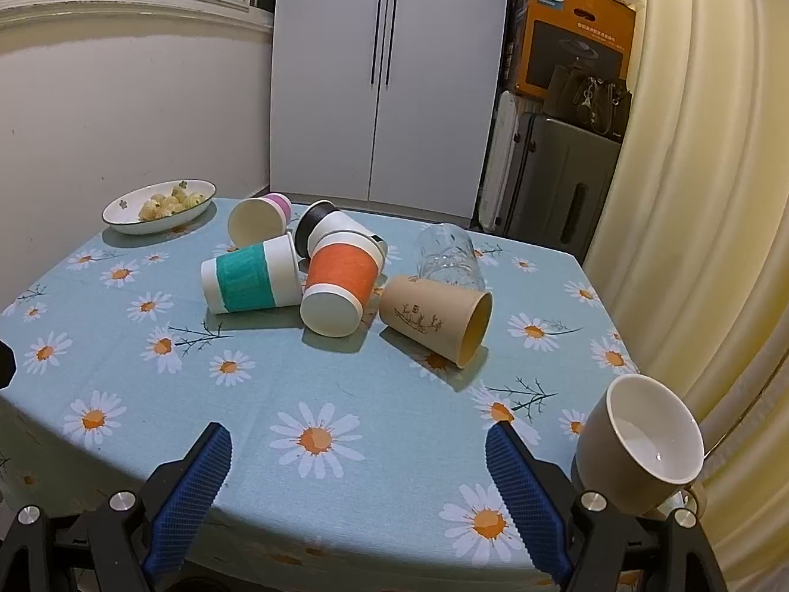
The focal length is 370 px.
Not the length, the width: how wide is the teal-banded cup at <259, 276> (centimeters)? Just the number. 5.9
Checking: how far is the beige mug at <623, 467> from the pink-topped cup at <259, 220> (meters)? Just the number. 0.444
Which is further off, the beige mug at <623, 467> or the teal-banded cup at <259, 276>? teal-banded cup
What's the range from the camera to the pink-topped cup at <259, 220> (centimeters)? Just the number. 42.7
